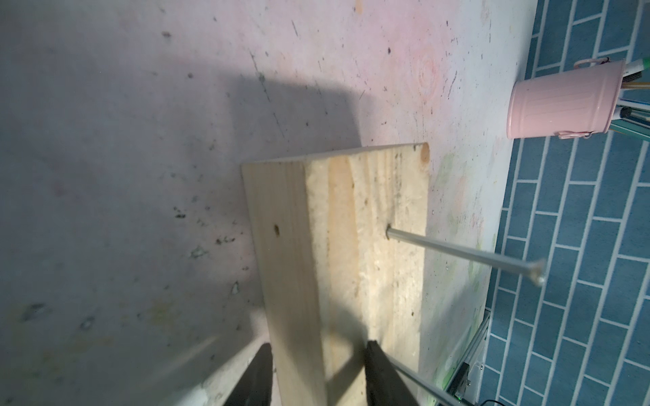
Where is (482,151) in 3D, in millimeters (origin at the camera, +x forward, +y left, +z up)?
(321, -233, 87)

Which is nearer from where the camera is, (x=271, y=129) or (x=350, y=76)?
(x=271, y=129)

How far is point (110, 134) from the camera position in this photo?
0.062m

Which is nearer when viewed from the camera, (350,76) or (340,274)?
(340,274)

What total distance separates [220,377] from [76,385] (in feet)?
0.145

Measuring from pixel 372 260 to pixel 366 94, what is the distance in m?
0.092

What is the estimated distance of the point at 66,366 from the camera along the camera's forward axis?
6.2 cm

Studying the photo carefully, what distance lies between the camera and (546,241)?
50.1 cm

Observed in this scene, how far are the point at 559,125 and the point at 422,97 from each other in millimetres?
356

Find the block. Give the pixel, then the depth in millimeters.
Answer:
[337, 246], 75 millimeters

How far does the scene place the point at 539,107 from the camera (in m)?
0.367

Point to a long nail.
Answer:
[457,252]

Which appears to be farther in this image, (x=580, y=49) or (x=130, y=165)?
(x=580, y=49)

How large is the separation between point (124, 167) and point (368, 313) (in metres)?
0.093

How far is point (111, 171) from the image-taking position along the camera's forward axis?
0.063m

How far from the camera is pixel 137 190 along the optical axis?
6.8 cm

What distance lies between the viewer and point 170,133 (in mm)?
71

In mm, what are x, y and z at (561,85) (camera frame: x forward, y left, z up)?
(348, -372, 189)

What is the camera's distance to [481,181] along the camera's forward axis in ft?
1.126
